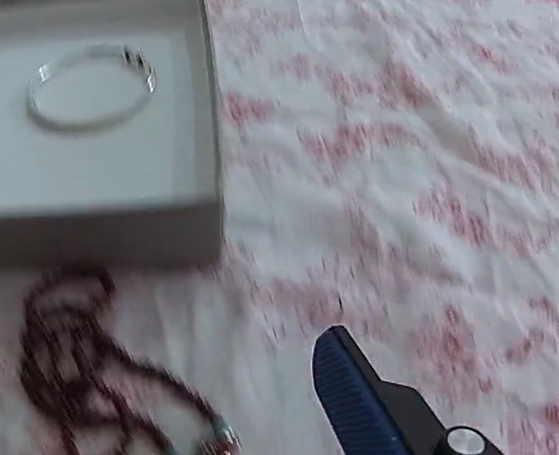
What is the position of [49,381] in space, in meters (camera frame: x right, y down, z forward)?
(-0.073, 0.052, 0.155)

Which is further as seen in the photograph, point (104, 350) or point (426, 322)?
point (426, 322)

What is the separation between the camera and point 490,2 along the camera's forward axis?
37.8 cm

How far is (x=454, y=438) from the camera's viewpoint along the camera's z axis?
0.080 meters

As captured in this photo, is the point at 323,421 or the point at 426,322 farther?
the point at 426,322

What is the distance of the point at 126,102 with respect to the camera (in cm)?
25.4

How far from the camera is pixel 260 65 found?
287 millimetres

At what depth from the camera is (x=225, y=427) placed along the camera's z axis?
0.499 feet

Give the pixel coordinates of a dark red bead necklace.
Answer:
[109, 378]

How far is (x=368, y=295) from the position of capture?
0.191 metres

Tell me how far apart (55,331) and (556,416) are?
18.0 cm

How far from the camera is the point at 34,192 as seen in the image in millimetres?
210

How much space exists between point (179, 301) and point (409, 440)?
117 millimetres

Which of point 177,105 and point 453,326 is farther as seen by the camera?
point 177,105

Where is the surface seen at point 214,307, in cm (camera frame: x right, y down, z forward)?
(-2.2, 2.8, 18.2)

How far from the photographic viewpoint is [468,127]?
261mm

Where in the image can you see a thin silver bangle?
(90, 100)

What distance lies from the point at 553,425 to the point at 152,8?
308 millimetres

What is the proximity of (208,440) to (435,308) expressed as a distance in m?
0.094
